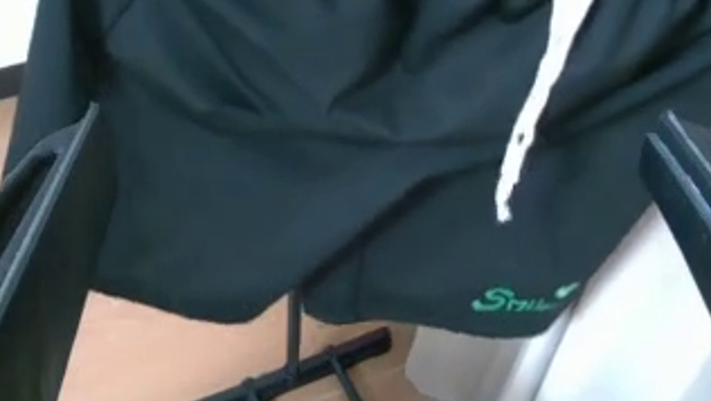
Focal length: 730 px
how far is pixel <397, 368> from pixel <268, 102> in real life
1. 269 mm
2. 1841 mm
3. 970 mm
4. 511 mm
3. 970 mm
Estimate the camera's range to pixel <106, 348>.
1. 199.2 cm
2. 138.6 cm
2. 138.6 cm
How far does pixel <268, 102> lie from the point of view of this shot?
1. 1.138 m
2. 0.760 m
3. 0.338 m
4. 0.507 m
4. 0.507 m
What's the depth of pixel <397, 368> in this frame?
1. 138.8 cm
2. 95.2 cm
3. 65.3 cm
1. 138.8 cm
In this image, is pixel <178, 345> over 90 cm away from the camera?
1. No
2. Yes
2. Yes
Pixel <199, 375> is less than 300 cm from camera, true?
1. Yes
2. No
1. Yes
